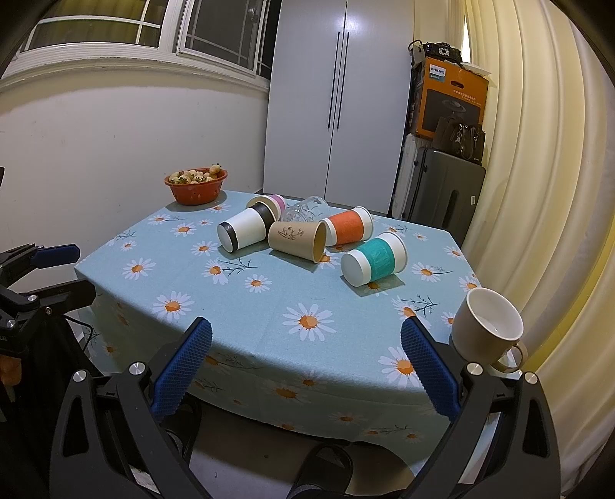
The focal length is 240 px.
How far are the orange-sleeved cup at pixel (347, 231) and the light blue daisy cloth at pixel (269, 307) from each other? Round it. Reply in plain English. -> 22 centimetres or so.
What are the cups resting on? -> A table with a floral tablecloth
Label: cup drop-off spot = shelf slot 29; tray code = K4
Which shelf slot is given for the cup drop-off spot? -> The cup drop-off spot is shelf slot 29.
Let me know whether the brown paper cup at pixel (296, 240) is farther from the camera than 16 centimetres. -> Yes
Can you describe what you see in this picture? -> Several cups lie on their sides on a cloth-covered table, with a bowl at the back left, a mug near the right edge, and a tall cabinet and a curtain behind.
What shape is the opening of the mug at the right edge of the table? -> The mug's opening is round.
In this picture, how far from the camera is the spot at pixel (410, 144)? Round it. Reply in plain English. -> The depth is 132 centimetres.
